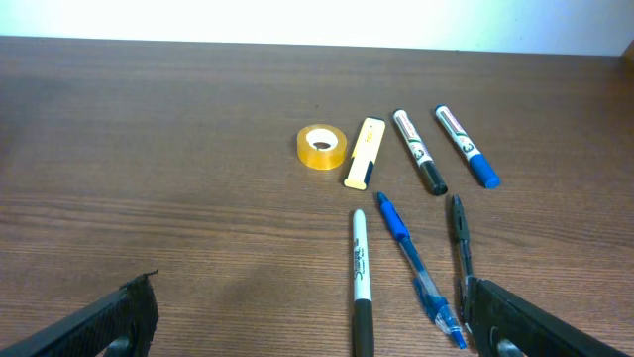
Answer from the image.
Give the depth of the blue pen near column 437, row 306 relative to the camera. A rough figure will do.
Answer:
23 cm
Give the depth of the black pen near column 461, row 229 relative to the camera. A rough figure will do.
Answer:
28 cm
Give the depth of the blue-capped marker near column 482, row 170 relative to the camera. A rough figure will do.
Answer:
33 cm
